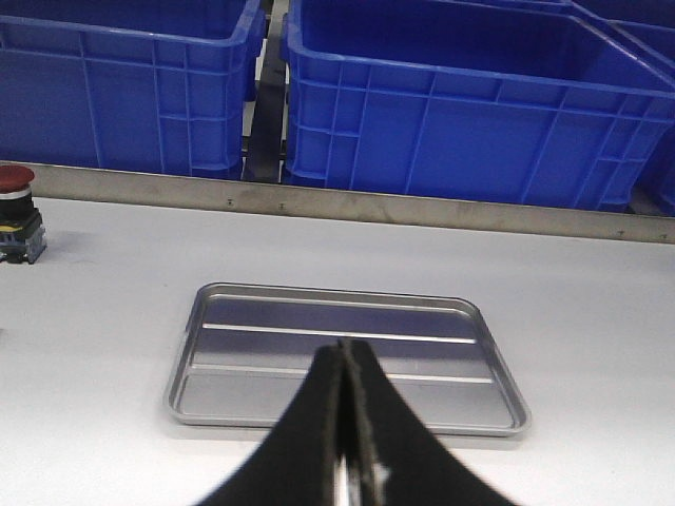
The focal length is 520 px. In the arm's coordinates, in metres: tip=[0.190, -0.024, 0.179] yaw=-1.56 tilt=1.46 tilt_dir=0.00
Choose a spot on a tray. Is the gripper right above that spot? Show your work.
Tray: pixel (285, 346)
Where the gripper would land: below the image
Error right in the image ≈ -0.028 m
Error up in the image ≈ 0.221 m
Image right, in the arm's axes = (cos(yaw), sin(yaw)) = (cos(-1.56), sin(-1.56)) = (0.011, -1.000)
Image up, in the arm's axes = (-sin(yaw), cos(yaw)) = (1.000, 0.011)
Move = error right × image right + error up × image up = -0.028 × (0.011, -1.000) + 0.221 × (1.000, 0.011) = (0.221, 0.030) m
Goal = tip + move = (0.190, -0.024) + (0.221, 0.030) = (0.411, 0.006) m
Length of the move = √(0.221² + 0.030²) = 0.223 m
Lined up (within 0.02 m)? 0.223 ≥ 0.02, so no
